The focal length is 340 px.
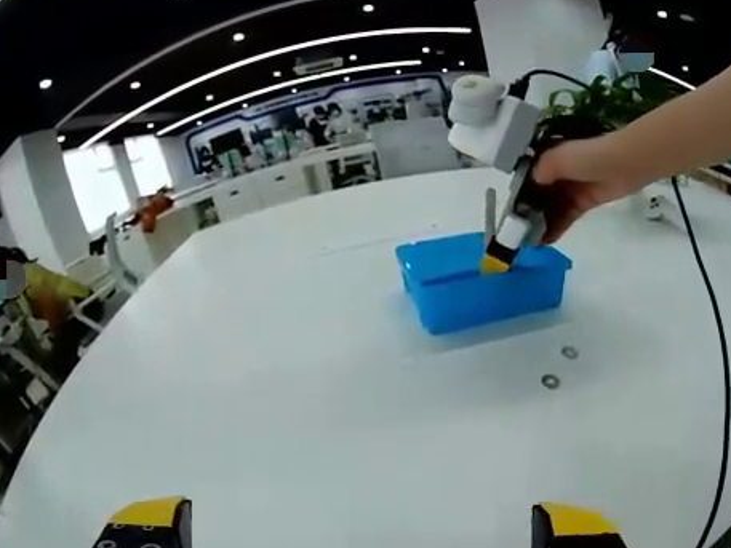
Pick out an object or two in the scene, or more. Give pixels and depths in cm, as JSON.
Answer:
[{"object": "table washers", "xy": [549, 382], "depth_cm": 23.5}, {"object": "container", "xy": [482, 283], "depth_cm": 30.0}]

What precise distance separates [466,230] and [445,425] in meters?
0.403

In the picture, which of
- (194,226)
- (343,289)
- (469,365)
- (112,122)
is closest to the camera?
(469,365)

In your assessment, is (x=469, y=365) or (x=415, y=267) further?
(x=415, y=267)

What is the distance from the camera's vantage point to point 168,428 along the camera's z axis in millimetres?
264

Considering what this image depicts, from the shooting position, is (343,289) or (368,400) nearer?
(368,400)

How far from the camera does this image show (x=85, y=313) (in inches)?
52.85

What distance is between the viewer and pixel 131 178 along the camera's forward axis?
4.944 meters

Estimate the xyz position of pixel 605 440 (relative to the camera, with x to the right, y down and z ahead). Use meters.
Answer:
(0.173, 0.107, 0.173)

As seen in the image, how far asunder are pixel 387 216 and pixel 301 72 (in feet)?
17.983

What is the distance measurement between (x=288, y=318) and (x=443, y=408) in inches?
9.22

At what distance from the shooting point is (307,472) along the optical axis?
20.5 centimetres

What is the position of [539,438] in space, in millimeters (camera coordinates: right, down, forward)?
(123, 109, 191)

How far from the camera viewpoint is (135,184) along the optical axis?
4.969m

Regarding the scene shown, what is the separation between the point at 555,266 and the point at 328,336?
24.8 cm

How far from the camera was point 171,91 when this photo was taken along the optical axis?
3.961 metres

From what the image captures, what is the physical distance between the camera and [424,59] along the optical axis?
192.40 inches

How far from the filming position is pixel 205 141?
5.264 metres
